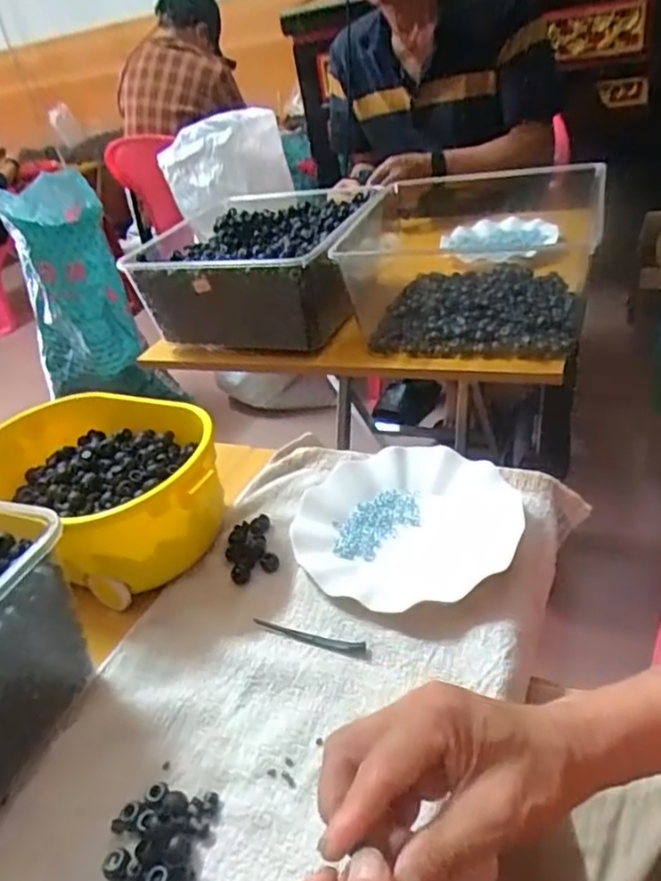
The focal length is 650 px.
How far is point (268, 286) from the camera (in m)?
0.89
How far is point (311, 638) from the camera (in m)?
0.47
